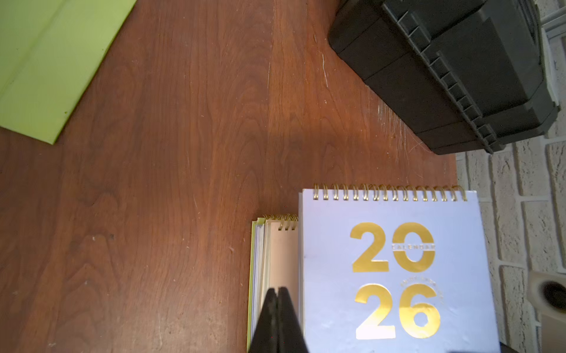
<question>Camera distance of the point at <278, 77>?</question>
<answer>Looks like 27.7 centimeters.</answer>
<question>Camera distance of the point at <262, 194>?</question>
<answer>Looks like 24.6 centimeters.</answer>
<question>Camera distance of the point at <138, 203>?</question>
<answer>Looks like 18.4 centimeters.</answer>
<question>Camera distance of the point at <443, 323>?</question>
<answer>Looks like 16.0 centimeters.</answer>
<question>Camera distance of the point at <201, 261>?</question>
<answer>Looks like 20.5 centimeters.</answer>
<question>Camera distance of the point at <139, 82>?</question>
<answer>Looks like 19.4 centimeters.</answer>
